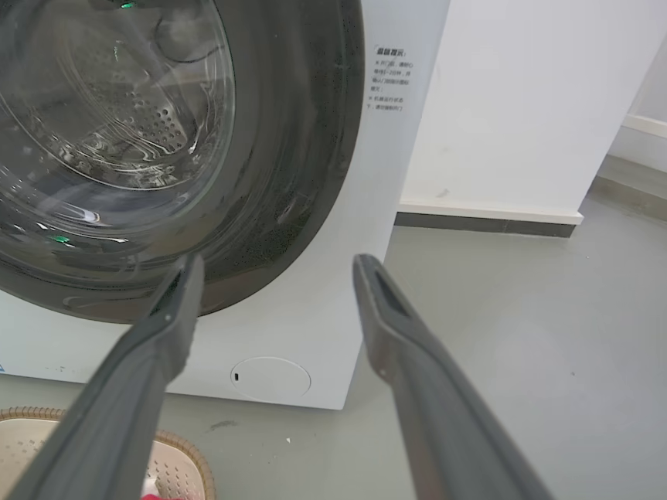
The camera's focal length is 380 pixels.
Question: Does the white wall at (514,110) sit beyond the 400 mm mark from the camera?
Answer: yes

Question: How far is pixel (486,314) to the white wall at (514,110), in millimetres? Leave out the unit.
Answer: 475

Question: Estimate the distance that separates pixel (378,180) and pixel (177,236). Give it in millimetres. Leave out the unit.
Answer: 205

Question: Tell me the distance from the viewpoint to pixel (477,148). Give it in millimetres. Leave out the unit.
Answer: 995

